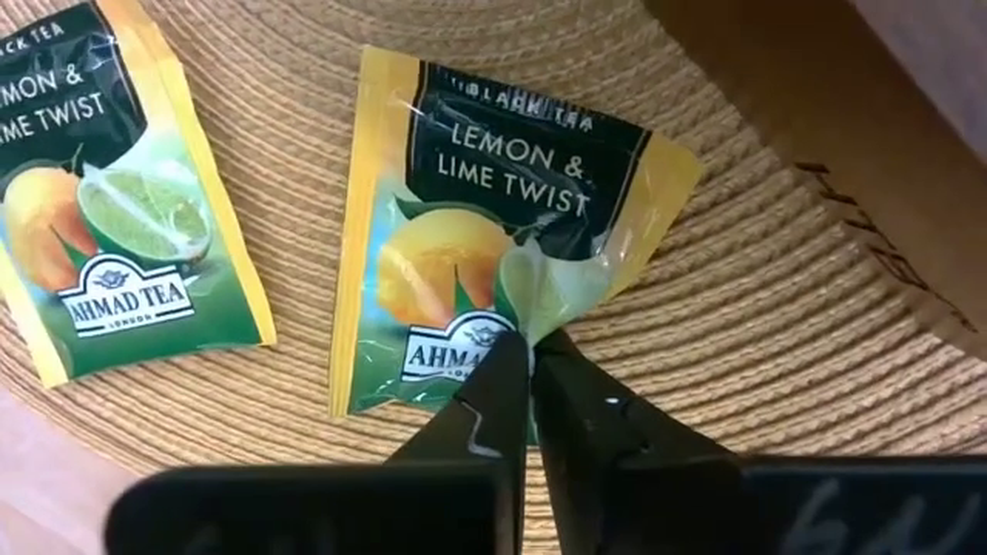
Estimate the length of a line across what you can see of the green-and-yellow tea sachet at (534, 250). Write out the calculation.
True size ≈ 6.1 cm
Opposite edges: (345, 230), (645, 262)
Size in the image = √((645 - 345)² + (262 - 230)²) = 302 px
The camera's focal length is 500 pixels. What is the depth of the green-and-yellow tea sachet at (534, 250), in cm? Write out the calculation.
Distance from the camera = focal length × true size / size in the image = 500 × 6.1 / 302 = 10.1 cm
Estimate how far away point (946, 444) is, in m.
0.102
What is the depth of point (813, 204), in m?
0.092
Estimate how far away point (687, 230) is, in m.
0.096
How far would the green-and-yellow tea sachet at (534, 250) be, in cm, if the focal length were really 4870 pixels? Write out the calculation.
Distance from the camera = focal length × true size / size in the image = 4870 × 6.1 / 302 = 98.4 cm
